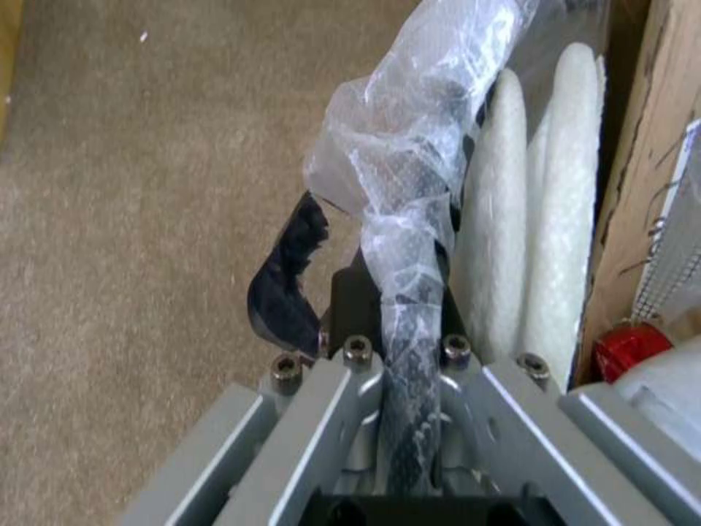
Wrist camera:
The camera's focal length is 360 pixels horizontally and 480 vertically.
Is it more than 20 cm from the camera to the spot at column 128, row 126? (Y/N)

Y

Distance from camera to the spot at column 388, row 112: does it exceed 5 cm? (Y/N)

Y

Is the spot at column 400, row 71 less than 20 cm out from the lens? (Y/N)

Y

